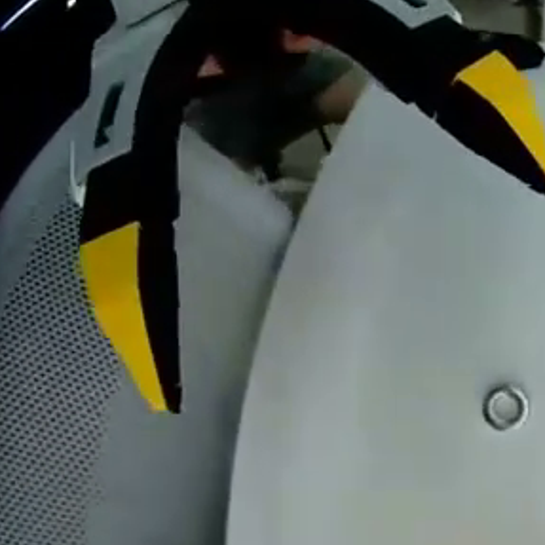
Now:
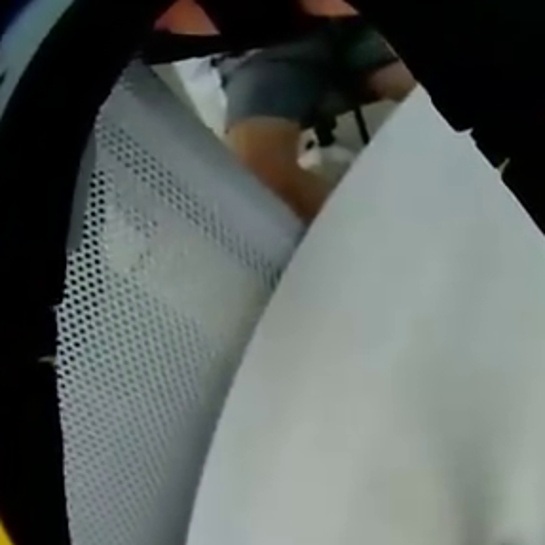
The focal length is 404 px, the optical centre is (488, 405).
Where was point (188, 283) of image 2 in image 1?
[214, 267]
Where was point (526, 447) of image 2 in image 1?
[494, 319]
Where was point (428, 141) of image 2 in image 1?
[377, 139]
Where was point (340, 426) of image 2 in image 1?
[353, 338]
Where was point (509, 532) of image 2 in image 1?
[495, 379]
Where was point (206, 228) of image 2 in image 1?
[221, 225]
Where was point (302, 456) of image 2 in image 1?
[327, 367]
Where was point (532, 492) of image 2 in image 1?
[505, 348]
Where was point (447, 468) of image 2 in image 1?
[438, 345]
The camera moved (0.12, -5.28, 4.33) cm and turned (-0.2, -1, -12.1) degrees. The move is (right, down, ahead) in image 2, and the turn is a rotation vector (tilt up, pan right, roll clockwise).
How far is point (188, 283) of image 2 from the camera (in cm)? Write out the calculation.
Match in image 1: (214, 267)
Lens distortion: too large to triangulate
Depth by eye ≈ 13.1 cm
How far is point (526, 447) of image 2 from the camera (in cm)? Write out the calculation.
Match in image 1: (494, 319)
Lens distortion: small
Without the rotation = (494, 319) rotated by (0.2, 1, 12.1) degrees = (519, 321)
Parallax in y = 321 − 447 = -126 px
Pixels from centre = 321 − 405 = -84 px
Depth = (focal length × move down − pixels from centre × move ahead) / parallax = (404 × (-5.28) − (-84) × 4.33) / (-126) = (-2133.12 − (-363.72)) / (-126) = -1769.4 / (-126) = 14.0 cm
